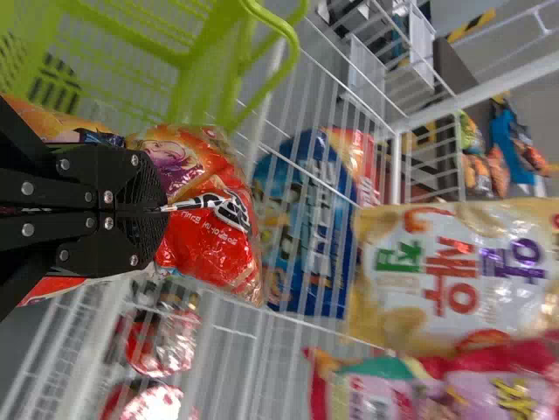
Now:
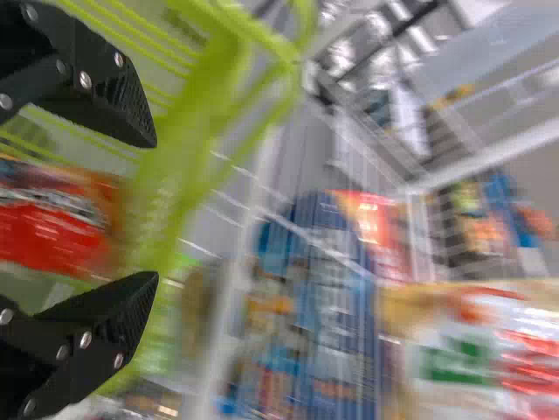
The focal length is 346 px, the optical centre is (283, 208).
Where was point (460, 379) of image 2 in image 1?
[402, 269]
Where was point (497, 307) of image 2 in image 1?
[437, 221]
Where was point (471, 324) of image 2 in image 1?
[416, 233]
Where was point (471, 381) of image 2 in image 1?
[409, 270]
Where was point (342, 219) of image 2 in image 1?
[334, 153]
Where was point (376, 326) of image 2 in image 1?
[351, 237]
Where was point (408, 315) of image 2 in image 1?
[374, 227]
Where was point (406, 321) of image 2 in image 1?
[369, 231]
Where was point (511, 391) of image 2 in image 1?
[436, 276]
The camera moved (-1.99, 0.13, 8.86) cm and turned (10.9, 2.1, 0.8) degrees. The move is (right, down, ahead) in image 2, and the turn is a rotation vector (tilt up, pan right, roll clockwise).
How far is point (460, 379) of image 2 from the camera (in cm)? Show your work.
Match in image 1: (402, 269)
Lens distortion: small
With the camera's turn undone = (402, 269) rotated by (-10.9, -2.1, -0.8) degrees = (395, 337)
Shift in x = 395 - 460 = -65 px
Pixels from centre = 395 - 283 = 112 px
Depth = (focal length * move right - pixels from centre * move ahead) / shift = (346 * (-1.99) - 112 * 8.86) / (-65) = (-688.54 - 992.32) / (-65) = -1680.86 / (-65) = 25.9 cm
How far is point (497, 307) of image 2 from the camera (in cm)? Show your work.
Match in image 1: (437, 221)
Lens distortion: small
With the camera's turn undone = (437, 221) rotated by (-10.9, -2.1, -0.8) degrees = (426, 285)
Shift in x = 426 - 497 = -71 px
Pixels from centre = 426 - 283 = 143 px
Depth = (focal length * move right - pixels from centre * move ahead) / shift = (346 * (-1.99) - 143 * 8.86) / (-71) = (-688.54 - 1266.98) / (-71) = -1955.52 / (-71) = 27.5 cm
